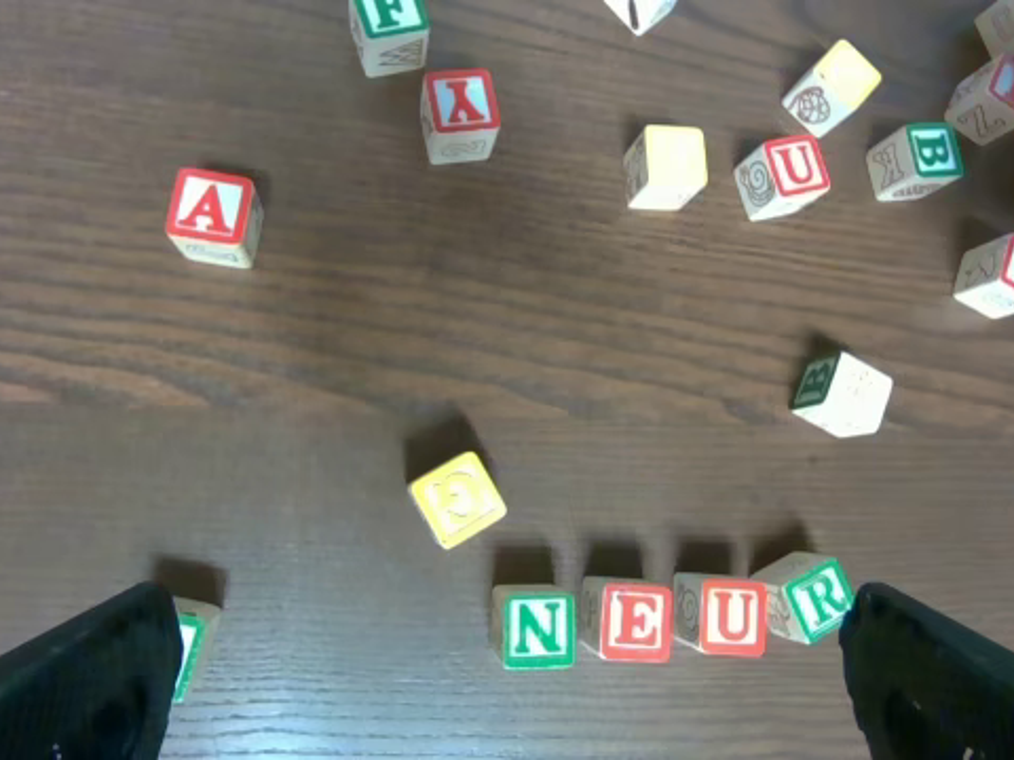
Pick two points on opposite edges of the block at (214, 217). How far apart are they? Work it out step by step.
Real size: about 3.7 cm
Edges: (207, 261), (223, 174)
Size in the image = sqrt((223 - 207)^2 + (261 - 174)^2) = 88 px
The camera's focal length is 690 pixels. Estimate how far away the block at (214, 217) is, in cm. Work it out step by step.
Distance = focal length * real size / size in the image = 690 * 3.7 / 88 = 29.0 cm
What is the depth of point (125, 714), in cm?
8.5
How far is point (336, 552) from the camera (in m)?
0.295
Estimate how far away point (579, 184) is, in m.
0.344
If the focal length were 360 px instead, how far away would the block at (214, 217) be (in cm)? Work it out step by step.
Distance = focal length * real size / size in the image = 360 * 3.7 / 88 = 15.1 cm
